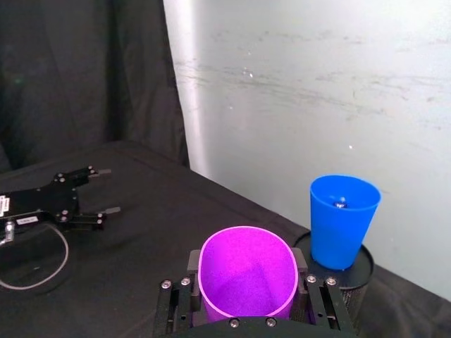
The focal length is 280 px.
Can you estimate how wide the blue cup at pixel [343, 201] actually is?
Answer:
52 mm
Do you think the purple cup at pixel [248, 267] or the blue cup at pixel [343, 201] is closer to the camera?
Answer:
The purple cup
What would the blue cup at pixel [343, 201] measure tip to tip?
Answer:
95 mm
